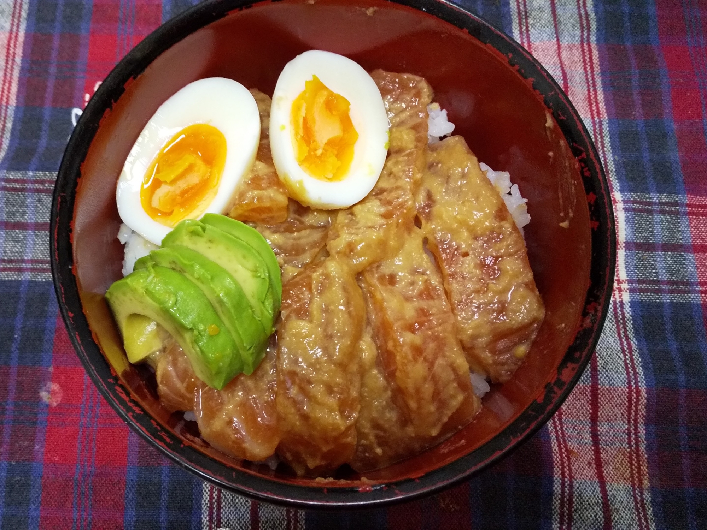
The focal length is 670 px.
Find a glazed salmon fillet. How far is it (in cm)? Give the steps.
Location: (478, 259)
Opposite edges: (442, 141), (512, 374)
Apparent size = sqrt((512 - 442)^2 + (374 - 141)^2) = 243 px
Real size ≈ 7.8 cm
Distance from the camera = focal length * real size / apparent size = 670 * 7.8 / 243 = 21.5 cm
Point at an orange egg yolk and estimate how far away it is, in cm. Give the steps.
Location: (322, 132)
Opposite edges: (314, 76), (331, 180)
Apparent size = sqrt((331 - 314)^2 + (180 - 76)^2) = 105 px
Real size ≈ 3.5 cm
Distance from the camera = focal length * real size / apparent size = 670 * 3.5 / 105 = 22.3 cm
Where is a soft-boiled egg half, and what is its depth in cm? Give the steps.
Location: (189, 158)
Opposite edges: (131, 228), (244, 87)
Apparent size = sqrt((244 - 131)^2 + (228 - 87)^2) = 181 px
Real size ≈ 5.9 cm
Distance from the camera = focal length * real size / apparent size = 670 * 5.9 / 181 = 21.8 cm
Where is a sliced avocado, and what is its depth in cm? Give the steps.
Location: (179, 319)
Opposite edges: (126, 275), (241, 370)
Apparent size = sqrt((241 - 126)^2 + (370 - 275)^2) = 149 px
Real size ≈ 4.1 cm
Distance from the camera = focal length * real size / apparent size = 670 * 4.1 / 149 = 18.4 cm
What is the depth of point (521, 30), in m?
0.274
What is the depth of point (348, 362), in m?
0.193
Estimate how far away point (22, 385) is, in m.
0.234
